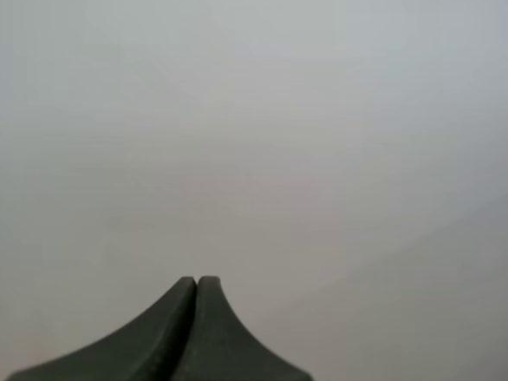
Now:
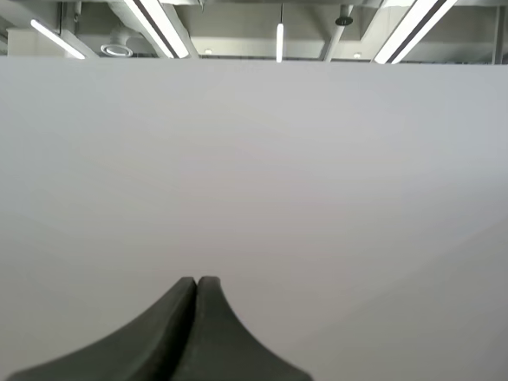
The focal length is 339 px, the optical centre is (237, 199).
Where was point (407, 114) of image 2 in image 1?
[437, 1]
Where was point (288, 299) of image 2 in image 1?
[260, 266]
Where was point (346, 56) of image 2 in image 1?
out of view
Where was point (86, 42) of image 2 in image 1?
out of view
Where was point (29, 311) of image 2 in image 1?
out of view
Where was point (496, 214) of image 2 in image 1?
out of view
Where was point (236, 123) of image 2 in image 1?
[179, 24]
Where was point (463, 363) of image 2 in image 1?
[468, 331]
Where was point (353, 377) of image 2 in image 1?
[337, 348]
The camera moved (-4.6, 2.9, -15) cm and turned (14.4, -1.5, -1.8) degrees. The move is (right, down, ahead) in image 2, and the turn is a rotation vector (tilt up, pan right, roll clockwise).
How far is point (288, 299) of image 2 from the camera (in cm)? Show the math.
In image 1: (260, 266)
Lens distortion: small
Without the rotation = (260, 266) rotated by (-14.4, 1.5, 1.8) degrees = (268, 362)
Disparity in y = 362 - 299 = 63 px
Pixels from centre = 362 - 199 = 163 px
Depth = (focal length * move down - pixels from centre * move ahead) / disparity = (339 * 2.9 - 163 * (-15)) / 63 = (983.1 - (-2445)) / 63 = 3428.1 / 63 = 54.4 cm
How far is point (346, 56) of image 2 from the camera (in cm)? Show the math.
In image 1: out of view, so can't triangulate
Estimated depth ≈ 409.9 cm
